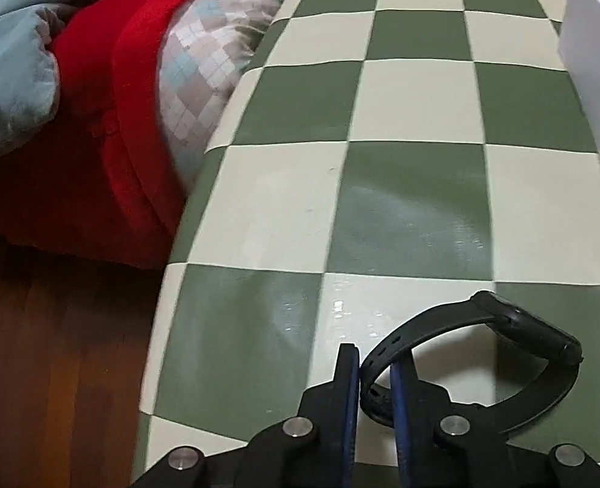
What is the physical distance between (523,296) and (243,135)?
0.186m

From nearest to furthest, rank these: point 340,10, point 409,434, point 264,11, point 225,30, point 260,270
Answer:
point 409,434 → point 260,270 → point 340,10 → point 225,30 → point 264,11

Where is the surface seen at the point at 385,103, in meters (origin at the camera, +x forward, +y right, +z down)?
(0.213, 0.049, -0.087)

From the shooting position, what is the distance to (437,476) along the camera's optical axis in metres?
0.057

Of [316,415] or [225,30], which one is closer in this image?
[316,415]

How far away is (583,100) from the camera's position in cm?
16.9

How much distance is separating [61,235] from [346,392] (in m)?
0.600

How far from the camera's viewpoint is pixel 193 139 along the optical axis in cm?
32.7

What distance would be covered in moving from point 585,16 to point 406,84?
5.05 inches

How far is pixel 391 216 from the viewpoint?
17.5 centimetres

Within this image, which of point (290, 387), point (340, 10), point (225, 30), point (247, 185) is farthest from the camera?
point (225, 30)

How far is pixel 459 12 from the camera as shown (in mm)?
248

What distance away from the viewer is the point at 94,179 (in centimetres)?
40.0

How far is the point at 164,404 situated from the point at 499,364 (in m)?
0.154

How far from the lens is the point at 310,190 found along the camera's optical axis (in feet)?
0.642

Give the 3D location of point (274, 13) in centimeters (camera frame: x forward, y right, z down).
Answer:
(38.0, -4.2, -27.0)

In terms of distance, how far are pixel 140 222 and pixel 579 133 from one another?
43.8 cm

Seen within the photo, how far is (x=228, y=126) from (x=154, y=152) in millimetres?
137

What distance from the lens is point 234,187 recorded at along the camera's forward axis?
8.35 inches

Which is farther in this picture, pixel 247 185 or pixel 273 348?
pixel 247 185

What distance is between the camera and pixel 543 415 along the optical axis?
113 mm

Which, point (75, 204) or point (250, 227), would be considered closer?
point (250, 227)

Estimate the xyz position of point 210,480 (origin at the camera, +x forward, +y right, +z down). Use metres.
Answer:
(0.062, -0.020, 0.046)
